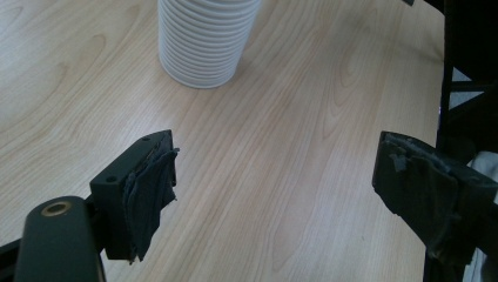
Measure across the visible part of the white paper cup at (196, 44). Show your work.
Real size ≈ 7.0 cm
Endpoints: (159, 44), (244, 44)
Size in the image = 244 - 159 = 85 px
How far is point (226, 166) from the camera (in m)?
0.209
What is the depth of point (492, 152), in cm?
32.6
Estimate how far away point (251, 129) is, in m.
0.229
